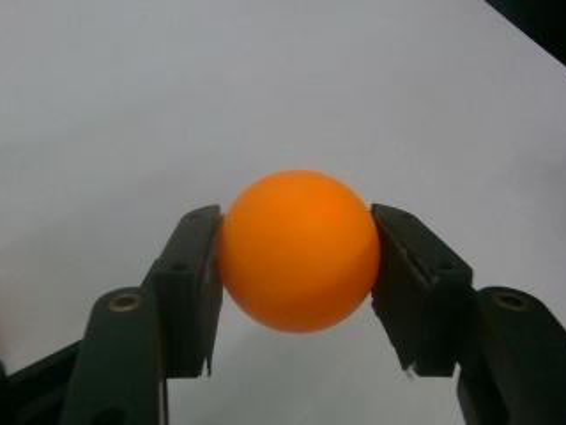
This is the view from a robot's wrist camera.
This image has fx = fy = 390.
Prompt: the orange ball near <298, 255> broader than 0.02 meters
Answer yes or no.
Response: yes

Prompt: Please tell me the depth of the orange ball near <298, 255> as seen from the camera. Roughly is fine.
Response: Looks like 8 centimeters.

